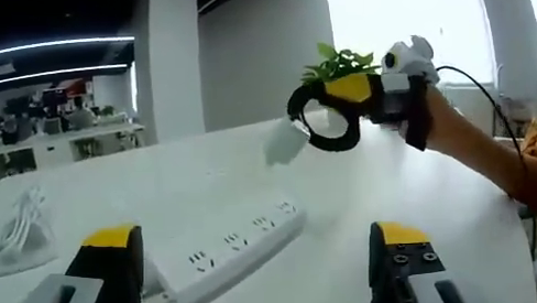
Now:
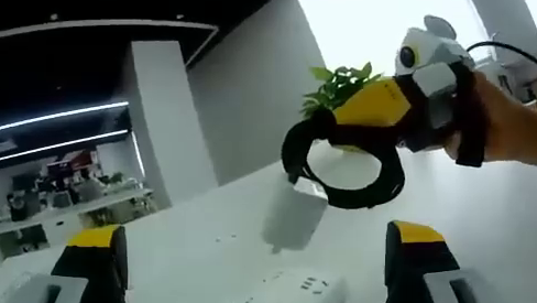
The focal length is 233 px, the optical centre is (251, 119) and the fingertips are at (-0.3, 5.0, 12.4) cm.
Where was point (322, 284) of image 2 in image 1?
[292, 208]
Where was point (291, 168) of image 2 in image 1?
[292, 113]
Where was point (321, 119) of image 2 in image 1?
[319, 88]
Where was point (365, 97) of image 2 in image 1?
[347, 80]
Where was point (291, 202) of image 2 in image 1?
[287, 132]
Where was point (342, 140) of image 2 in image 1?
[328, 103]
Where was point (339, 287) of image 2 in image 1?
[302, 215]
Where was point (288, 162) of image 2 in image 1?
[291, 110]
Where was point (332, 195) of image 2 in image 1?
[314, 137]
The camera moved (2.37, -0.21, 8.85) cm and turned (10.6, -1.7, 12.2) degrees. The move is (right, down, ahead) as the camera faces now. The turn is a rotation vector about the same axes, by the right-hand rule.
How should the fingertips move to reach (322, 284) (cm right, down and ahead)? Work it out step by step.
In image 1: (292, 208)
Lens distortion: too large to triangulate
Depth by eye ~ 16.8 cm
Right of the camera ~ 6.6 cm
Down from the camera ~ 15.3 cm
Offset = (right, down, depth) - fingertips = (6.6, 15.3, 16.8) - (-0.3, 5.0, 12.4) = (6.9, 10.3, 4.4) cm
Between the fingers? no
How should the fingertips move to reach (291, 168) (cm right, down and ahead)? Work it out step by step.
In image 1: (292, 113)
Lens distortion: small
With the camera's turn undone = (292, 113) rotated by (-10.6, 1.7, -12.2) degrees = (302, 147)
Shift in y = 147 - 168 = -21 px
Pixels from centre = 147 - 119 = 28 px
Depth = (focal length * move down - pixels from centre * move ahead) / shift = (233 * (-0.21) - 28 * 8.85) / (-21) = (-48.93 - 247.8) / (-21) = -296.73 / (-21) = 14.1 cm
Right of the camera = (x - centre x) * depth / focal length = (291 - 251) * 14.1 / 233 = 2.4 cm
Down from the camera = (y - centre y) * depth / focal length = (168 - 119) * 14.1 / 233 = 3.0 cm
Offset = (right, down, depth) - fingertips = (2.4, 3.0, 14.1) - (-0.3, 5.0, 12.4) = (2.7, -2.0, 1.7) cm
Between the fingers? no
